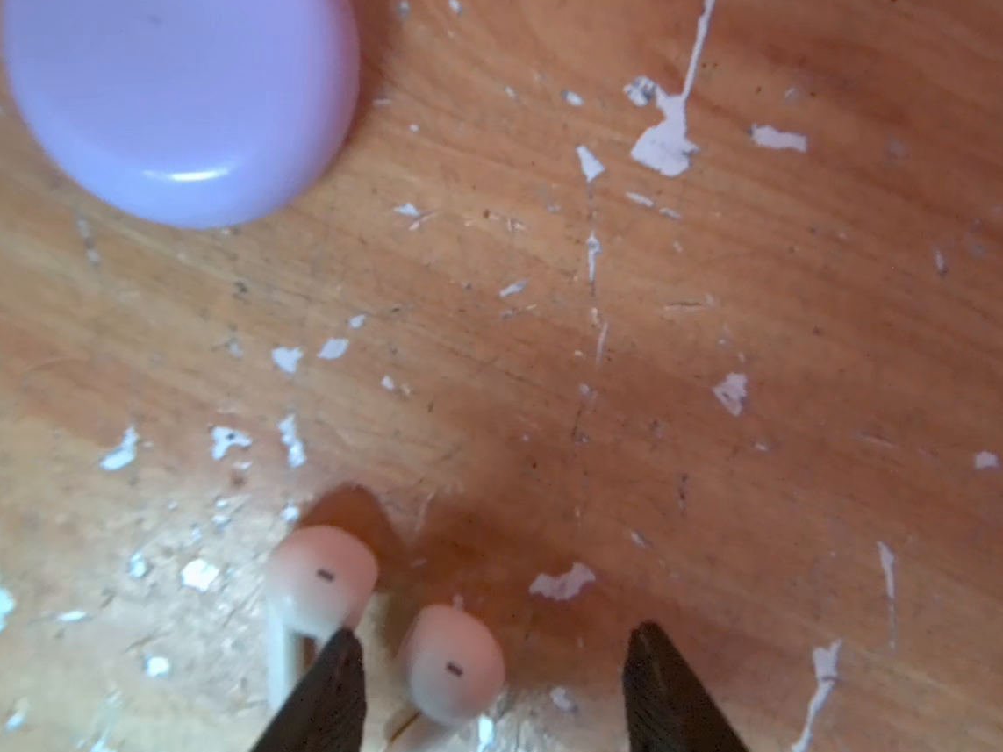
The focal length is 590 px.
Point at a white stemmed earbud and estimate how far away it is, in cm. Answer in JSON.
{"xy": [451, 653], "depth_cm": 9.6}
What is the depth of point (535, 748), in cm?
10.9
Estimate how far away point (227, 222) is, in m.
0.092
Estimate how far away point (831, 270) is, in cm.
10.8
